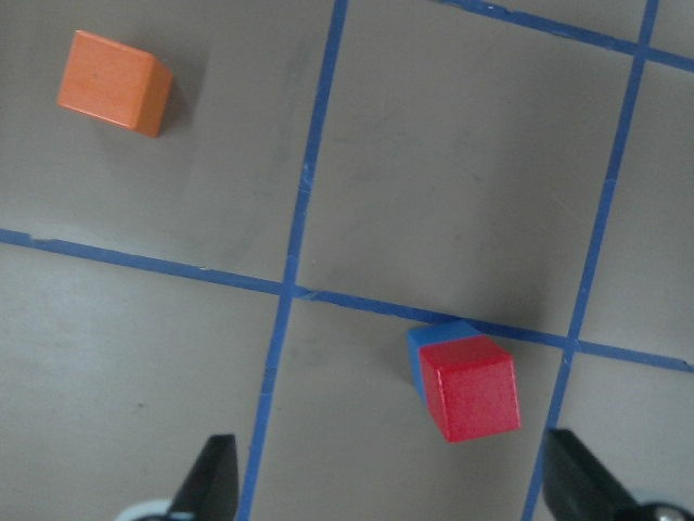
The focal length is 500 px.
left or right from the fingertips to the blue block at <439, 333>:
right
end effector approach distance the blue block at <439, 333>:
21.8 cm
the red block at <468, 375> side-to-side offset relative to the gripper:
6.2 cm right
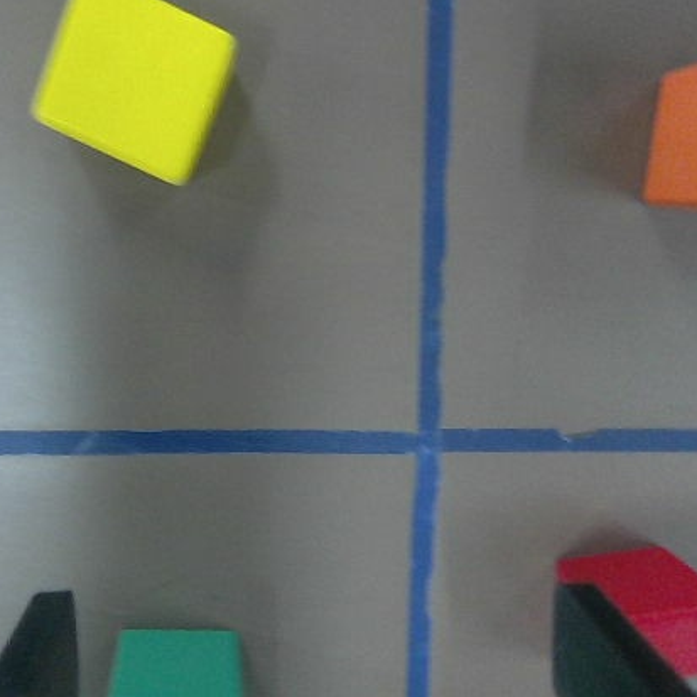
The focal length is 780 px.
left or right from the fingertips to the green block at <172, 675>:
left
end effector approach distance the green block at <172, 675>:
15.8 cm
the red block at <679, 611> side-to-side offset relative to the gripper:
16.6 cm right
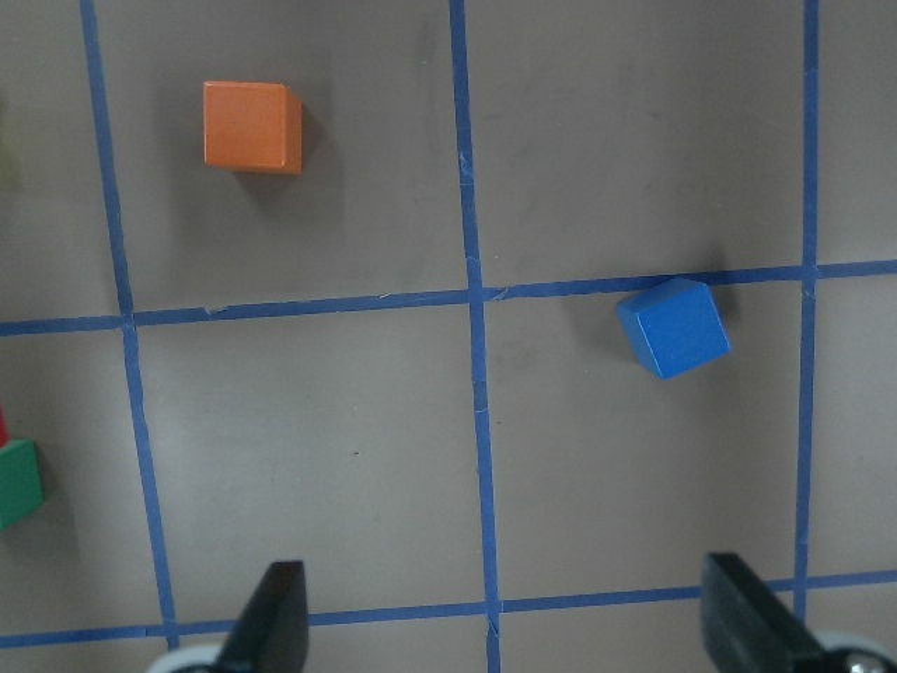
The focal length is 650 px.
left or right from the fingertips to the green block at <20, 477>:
left
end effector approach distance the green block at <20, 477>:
28.8 cm
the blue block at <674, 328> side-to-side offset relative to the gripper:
12.9 cm right
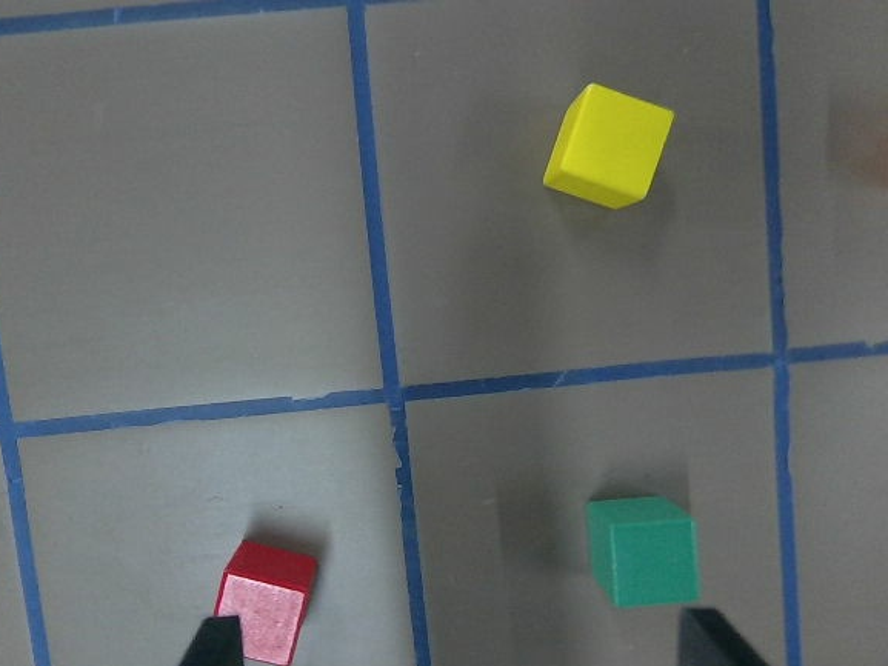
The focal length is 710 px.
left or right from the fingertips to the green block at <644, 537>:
right
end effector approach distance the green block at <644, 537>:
22.5 cm
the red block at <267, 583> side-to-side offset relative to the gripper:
8.5 cm left
